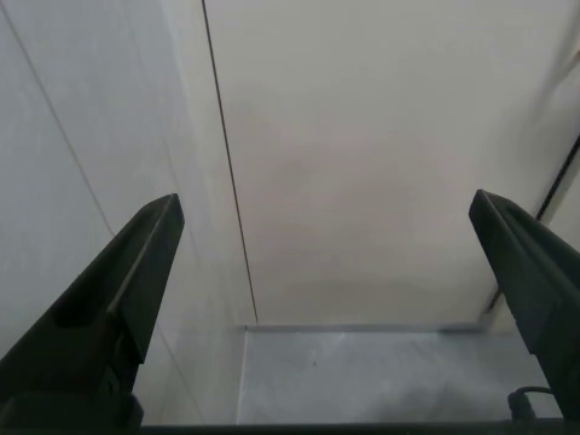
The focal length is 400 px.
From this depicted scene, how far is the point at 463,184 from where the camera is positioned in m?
0.471

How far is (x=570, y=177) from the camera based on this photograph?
0.438 metres

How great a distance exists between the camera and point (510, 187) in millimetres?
473

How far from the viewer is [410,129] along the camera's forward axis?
0.419 metres

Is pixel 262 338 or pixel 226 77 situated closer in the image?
pixel 226 77

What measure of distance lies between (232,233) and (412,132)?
0.262 m

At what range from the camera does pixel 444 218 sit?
1.673 ft

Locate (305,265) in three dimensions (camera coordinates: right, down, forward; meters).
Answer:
(0.023, 0.070, 0.578)

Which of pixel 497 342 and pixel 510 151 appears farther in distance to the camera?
pixel 497 342

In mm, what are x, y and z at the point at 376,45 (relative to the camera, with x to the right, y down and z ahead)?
(79, -157, 356)

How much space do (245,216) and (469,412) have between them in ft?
1.742

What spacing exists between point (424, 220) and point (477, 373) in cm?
38.3

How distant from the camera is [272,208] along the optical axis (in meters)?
0.500

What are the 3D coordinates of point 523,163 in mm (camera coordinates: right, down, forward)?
(272, -63, 447)

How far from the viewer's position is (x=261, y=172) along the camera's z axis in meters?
0.460

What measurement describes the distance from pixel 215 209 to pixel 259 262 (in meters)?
0.114

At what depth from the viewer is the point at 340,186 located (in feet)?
1.560

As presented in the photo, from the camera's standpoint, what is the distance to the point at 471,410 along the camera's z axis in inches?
26.40

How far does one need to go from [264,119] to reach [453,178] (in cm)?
23.5

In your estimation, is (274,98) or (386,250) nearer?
(274,98)

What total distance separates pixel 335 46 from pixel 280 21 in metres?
0.054
